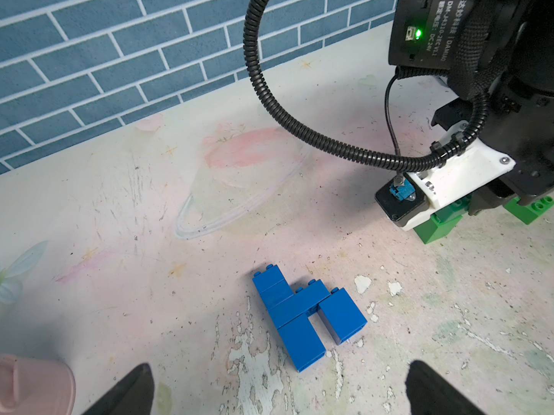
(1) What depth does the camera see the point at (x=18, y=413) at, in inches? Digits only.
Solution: 8.2
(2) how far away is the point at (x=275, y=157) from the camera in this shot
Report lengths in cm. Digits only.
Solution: 41.2
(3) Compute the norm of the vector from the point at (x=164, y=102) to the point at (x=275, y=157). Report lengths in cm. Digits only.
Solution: 27.7
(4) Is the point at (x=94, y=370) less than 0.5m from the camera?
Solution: yes
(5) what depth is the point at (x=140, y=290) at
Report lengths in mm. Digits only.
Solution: 319
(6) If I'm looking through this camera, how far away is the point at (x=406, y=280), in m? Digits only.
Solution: 0.290
